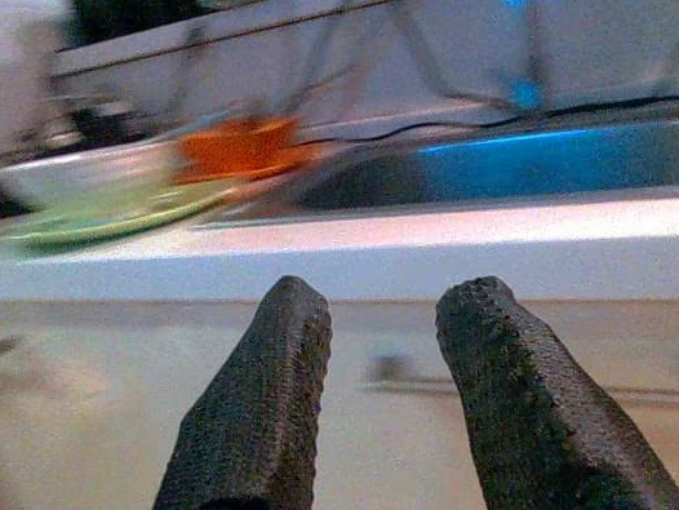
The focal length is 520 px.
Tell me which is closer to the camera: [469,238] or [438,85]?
[469,238]

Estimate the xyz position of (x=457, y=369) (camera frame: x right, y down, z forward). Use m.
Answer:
(0.023, 0.022, 0.099)

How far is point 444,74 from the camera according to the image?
75.5cm

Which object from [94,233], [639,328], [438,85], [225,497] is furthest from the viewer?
[438,85]

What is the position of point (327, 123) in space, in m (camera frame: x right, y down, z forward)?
(-0.021, -0.216, 0.853)

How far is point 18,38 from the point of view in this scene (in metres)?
0.982

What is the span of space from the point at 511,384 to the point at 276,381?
0.033m

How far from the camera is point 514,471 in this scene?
70mm

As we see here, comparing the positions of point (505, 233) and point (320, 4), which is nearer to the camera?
point (505, 233)

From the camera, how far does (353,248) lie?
0.307m

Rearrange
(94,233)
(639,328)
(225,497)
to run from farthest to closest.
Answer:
(94,233)
(639,328)
(225,497)

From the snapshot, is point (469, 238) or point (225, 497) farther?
point (469, 238)

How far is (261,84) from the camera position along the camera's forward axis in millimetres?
862

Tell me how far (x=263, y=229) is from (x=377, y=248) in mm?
124

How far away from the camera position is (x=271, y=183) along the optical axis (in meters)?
0.616

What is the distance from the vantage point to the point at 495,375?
0.258 feet

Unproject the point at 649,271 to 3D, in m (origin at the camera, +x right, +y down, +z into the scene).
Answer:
(0.150, 0.008, 0.245)

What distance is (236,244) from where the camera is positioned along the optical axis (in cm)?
36.2

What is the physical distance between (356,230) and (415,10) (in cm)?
52.0

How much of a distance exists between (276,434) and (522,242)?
0.762ft

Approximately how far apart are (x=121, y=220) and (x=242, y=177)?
201 millimetres

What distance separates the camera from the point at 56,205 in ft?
1.476

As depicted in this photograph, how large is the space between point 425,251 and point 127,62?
0.865 meters
